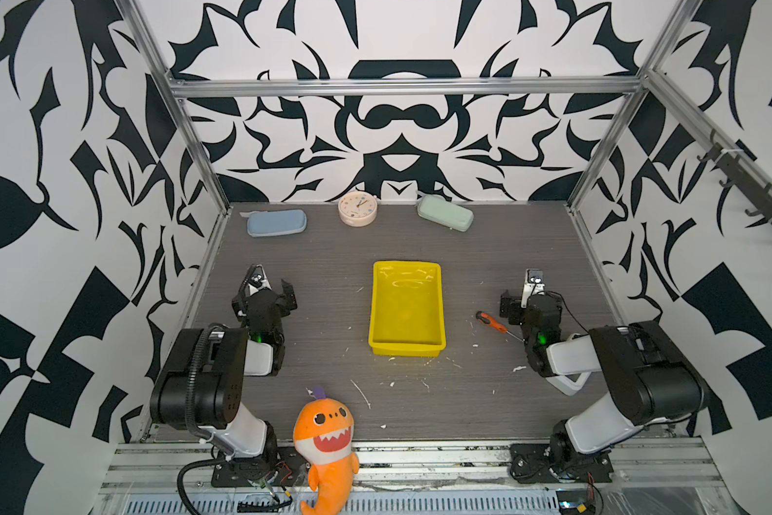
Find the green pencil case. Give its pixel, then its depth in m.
(435, 208), 1.195 m
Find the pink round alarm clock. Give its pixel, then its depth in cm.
(357, 210), 118.3 cm
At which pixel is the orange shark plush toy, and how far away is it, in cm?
(323, 429), 72.0 cm
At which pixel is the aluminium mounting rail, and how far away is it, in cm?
(382, 463), 76.5 cm
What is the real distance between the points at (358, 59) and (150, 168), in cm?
57.5
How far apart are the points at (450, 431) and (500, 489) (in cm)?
13.7
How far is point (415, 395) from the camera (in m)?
0.851
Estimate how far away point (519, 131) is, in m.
1.080
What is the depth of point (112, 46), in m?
0.786
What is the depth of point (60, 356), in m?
0.652
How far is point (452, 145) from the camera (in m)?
1.119
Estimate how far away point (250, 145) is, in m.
1.103
